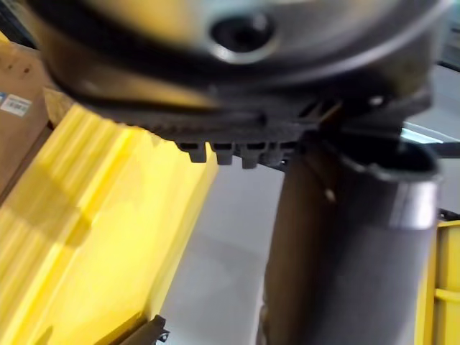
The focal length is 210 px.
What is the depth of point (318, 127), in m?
0.06
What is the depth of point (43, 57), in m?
0.05
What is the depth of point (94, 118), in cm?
14.6
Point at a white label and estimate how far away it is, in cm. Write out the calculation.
Location: (14, 104)
Edges: (12, 114), (19, 97)
Apparent span = √((19 − 12)² + (114 − 97)²) = 18 px
Physical span ≈ 2.9 cm
Depth = focal length × physical span / apparent span = 210 × 2.9 / 18 = 33.8 cm
